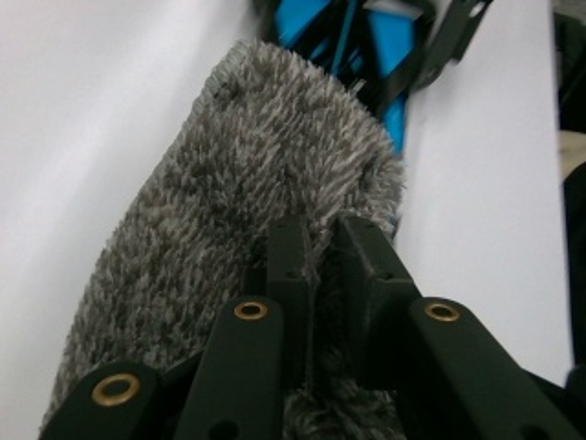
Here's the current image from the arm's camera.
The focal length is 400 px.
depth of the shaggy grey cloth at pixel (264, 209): 4.1 inches
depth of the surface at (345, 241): 3.7 inches
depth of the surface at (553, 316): 5.7 inches
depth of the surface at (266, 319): 2.6 inches
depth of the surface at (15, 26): 6.7 inches
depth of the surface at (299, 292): 3.0 inches
